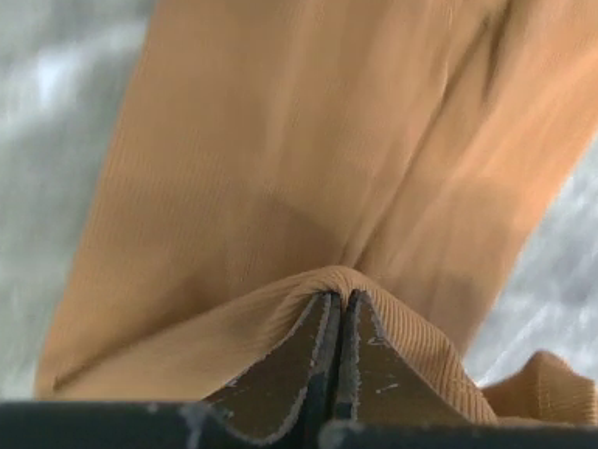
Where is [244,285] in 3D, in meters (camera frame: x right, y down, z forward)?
(-0.018, 0.021, 0.214)

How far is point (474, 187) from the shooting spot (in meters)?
0.241

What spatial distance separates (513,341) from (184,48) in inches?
9.16

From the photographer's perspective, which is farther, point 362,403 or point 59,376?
point 59,376

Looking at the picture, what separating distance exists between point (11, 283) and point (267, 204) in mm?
79

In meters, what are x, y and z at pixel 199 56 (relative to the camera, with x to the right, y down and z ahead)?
(-0.027, -0.047, 0.174)

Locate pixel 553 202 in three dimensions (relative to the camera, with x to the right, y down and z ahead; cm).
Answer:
(12.0, -1.0, 27.4)

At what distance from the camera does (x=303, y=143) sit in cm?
20.1

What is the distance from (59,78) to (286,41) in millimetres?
62

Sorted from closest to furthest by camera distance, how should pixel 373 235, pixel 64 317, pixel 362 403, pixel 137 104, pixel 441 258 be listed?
1. pixel 362 403
2. pixel 137 104
3. pixel 64 317
4. pixel 373 235
5. pixel 441 258

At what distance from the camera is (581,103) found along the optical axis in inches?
9.52

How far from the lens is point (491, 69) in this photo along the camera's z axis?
0.709ft

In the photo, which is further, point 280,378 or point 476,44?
point 476,44

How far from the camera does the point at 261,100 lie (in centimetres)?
18.7

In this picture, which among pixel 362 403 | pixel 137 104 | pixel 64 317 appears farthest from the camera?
pixel 64 317

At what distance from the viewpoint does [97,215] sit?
7.29 inches

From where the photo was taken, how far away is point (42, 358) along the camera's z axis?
0.656 ft

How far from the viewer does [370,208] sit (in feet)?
0.731

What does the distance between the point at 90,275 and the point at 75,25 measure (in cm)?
7.3

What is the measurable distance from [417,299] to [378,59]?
10.6 cm

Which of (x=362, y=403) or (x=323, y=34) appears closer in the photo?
(x=362, y=403)

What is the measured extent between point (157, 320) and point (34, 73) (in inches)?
3.31

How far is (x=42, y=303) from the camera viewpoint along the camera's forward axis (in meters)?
0.193
